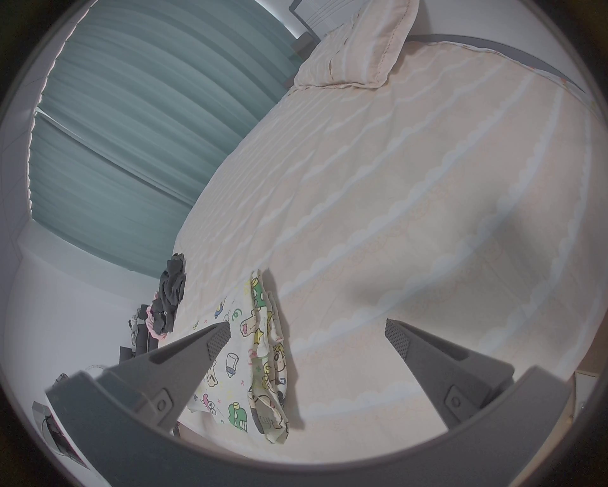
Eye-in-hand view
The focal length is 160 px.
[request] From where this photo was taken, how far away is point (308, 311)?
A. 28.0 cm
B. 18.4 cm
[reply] B. 18.4 cm
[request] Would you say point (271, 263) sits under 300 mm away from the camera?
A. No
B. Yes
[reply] B. Yes
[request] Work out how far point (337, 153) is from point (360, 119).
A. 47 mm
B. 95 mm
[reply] B. 95 mm
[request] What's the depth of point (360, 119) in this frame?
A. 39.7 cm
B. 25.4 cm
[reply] B. 25.4 cm
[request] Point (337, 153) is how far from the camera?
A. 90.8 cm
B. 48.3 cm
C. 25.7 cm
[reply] C. 25.7 cm
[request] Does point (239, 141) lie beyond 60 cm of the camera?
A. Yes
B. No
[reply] A. Yes
